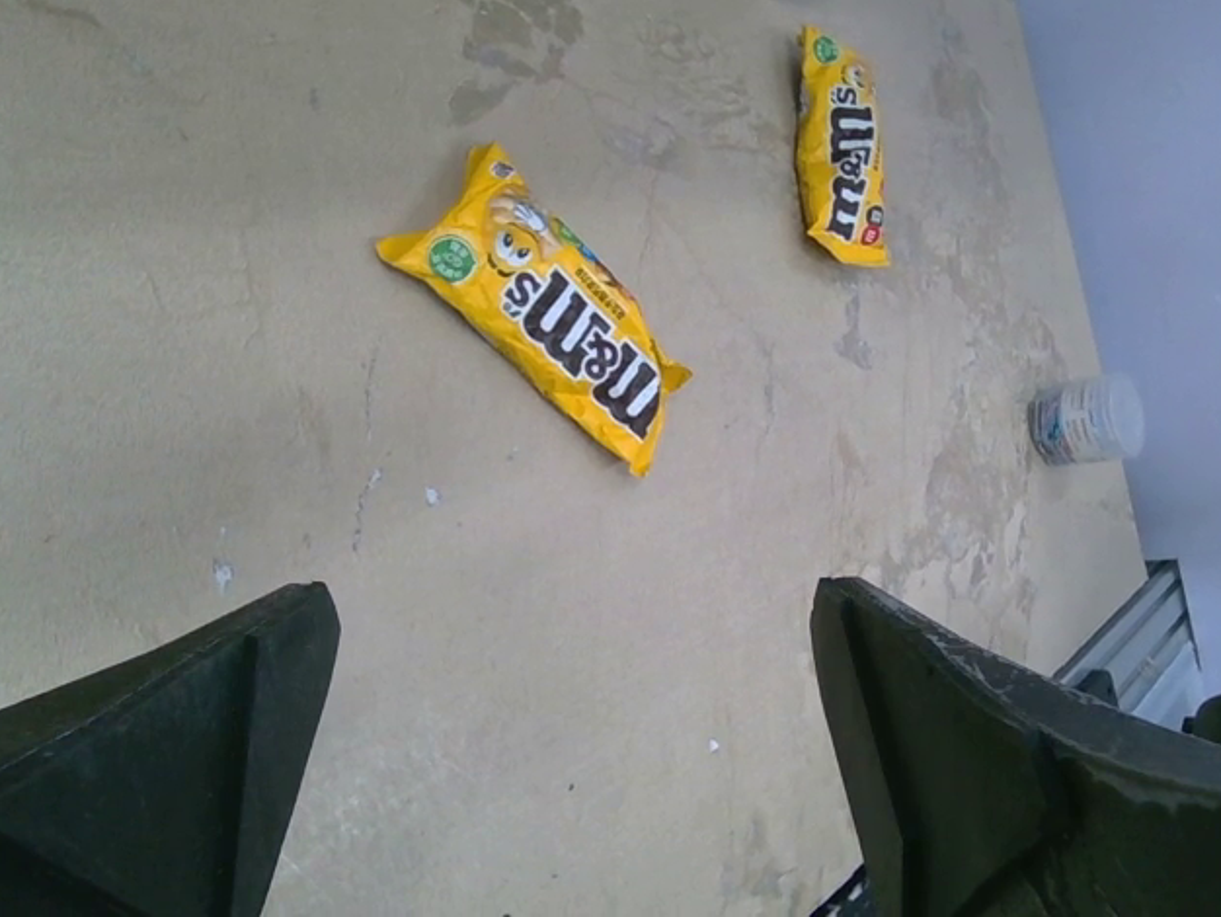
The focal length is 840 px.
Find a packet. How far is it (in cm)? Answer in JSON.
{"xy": [500, 258], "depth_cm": 28.8}
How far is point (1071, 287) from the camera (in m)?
0.67
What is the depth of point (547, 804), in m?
0.30
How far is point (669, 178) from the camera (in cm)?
38.1
